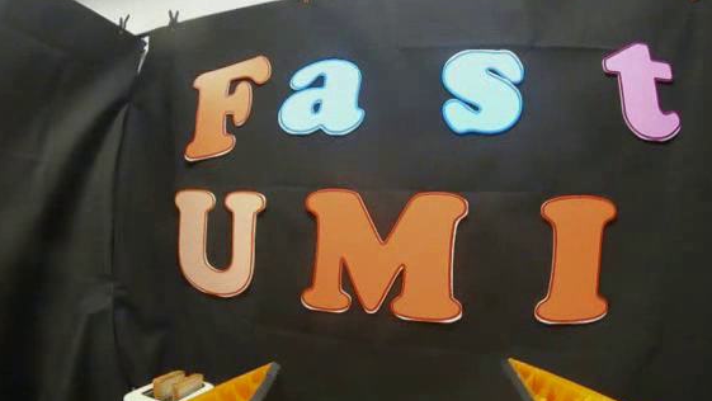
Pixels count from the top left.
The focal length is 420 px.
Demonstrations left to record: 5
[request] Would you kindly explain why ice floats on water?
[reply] Ice floats because water expands as it freezes, making ice less dense than liquid water.
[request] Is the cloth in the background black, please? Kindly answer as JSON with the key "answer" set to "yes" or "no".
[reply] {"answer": "yes"}
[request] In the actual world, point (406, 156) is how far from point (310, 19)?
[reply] 560 mm
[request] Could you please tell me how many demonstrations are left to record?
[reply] 5 demonstrations
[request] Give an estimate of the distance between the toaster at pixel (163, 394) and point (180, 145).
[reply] Roughly 752 mm.
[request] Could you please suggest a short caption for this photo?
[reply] Colourful letters on a dark backdrop
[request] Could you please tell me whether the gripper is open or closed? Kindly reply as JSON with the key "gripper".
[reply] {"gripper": "open"}
